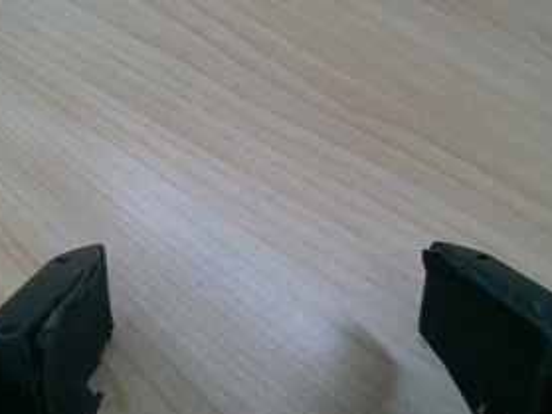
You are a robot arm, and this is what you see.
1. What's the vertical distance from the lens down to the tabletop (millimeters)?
108
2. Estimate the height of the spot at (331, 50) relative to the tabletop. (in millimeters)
0
